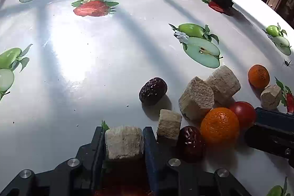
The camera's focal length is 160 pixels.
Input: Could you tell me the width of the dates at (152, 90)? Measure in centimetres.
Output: 1.9
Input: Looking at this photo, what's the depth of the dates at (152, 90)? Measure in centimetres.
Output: 13.5
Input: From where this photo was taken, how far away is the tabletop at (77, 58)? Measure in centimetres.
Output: 17.2
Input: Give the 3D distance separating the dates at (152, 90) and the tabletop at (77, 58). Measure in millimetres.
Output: 90
